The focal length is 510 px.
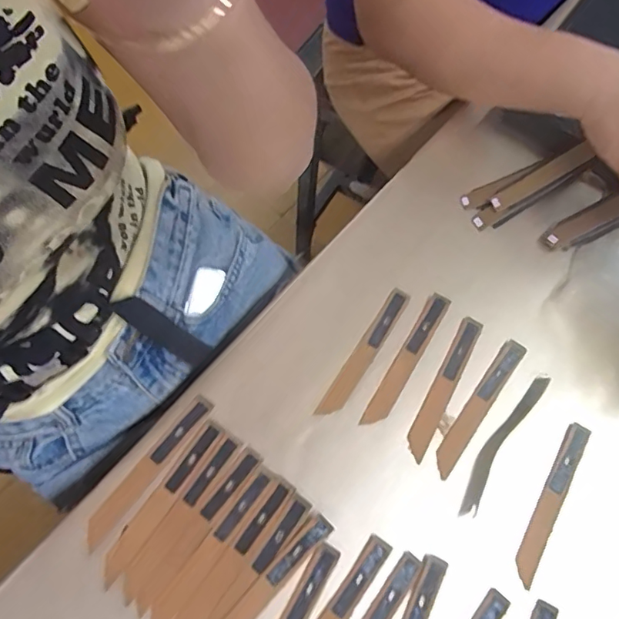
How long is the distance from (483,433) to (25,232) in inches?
13.00

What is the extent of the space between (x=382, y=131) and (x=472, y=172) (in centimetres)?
24.0

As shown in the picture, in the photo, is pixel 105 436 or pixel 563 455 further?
pixel 105 436

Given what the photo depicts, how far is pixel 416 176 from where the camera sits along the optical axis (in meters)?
0.487

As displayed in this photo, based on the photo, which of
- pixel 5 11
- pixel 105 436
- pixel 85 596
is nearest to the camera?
pixel 5 11

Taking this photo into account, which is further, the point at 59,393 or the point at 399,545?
the point at 59,393

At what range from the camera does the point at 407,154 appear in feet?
2.234

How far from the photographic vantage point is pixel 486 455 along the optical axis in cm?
38.3

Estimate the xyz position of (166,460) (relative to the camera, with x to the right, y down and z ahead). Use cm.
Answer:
(-10.5, 11.0, 37.0)

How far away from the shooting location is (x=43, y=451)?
0.440 m

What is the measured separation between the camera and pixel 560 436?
38.6 cm

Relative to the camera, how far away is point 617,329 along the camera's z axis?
408 millimetres

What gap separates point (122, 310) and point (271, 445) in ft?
0.517

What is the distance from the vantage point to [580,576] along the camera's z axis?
34.5cm

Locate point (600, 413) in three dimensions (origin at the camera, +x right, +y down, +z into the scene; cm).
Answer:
(22.8, 8.1, 39.3)

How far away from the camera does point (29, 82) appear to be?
21.6cm

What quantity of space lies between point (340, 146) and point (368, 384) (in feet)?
1.945

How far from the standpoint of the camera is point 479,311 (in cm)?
42.4

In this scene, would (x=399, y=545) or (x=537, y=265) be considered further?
(x=537, y=265)

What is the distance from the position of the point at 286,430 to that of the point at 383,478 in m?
0.080

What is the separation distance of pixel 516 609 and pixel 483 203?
1.062 feet

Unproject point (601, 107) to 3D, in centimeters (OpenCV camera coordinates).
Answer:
(22.1, -15.2, 39.2)

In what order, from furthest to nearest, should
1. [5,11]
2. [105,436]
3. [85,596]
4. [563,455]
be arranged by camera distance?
[105,436] > [563,455] > [85,596] > [5,11]
